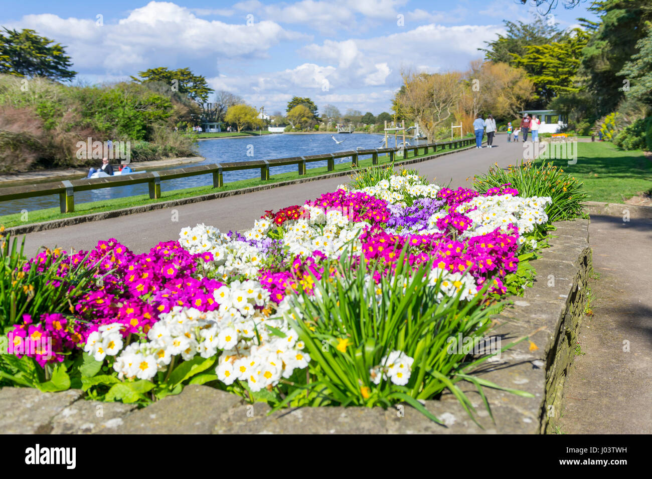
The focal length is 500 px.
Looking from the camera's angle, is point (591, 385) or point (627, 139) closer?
point (591, 385)

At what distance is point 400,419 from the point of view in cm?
201

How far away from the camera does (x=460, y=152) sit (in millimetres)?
27188

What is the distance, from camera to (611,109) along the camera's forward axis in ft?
121

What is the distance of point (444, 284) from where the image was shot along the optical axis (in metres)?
2.87

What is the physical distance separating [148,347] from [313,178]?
13.0 meters

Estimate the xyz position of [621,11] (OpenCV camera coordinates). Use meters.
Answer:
(12.15, -9.37, 20.47)

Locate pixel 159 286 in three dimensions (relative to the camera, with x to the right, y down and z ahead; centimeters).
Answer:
(-108, 30, 323)

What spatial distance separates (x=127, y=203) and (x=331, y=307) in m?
9.87

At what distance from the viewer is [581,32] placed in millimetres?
59594

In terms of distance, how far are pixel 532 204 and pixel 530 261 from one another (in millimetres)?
918

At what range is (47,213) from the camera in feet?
33.7

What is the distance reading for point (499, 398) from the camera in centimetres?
213

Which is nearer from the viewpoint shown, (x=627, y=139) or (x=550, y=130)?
(x=627, y=139)

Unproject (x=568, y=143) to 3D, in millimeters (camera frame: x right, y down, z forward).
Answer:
(14807, -5883, 30344)

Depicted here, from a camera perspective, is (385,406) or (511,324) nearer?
(385,406)

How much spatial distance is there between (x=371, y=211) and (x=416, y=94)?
3551cm

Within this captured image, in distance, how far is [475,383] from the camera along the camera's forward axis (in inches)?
84.8

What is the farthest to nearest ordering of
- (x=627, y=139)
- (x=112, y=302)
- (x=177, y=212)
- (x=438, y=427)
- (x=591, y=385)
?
(x=627, y=139) → (x=177, y=212) → (x=591, y=385) → (x=112, y=302) → (x=438, y=427)

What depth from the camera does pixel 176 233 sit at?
7.79 m

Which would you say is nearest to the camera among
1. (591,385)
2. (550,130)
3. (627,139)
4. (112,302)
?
(112,302)

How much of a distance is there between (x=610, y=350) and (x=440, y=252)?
2019mm

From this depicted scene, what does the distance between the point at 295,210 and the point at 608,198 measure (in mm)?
7511
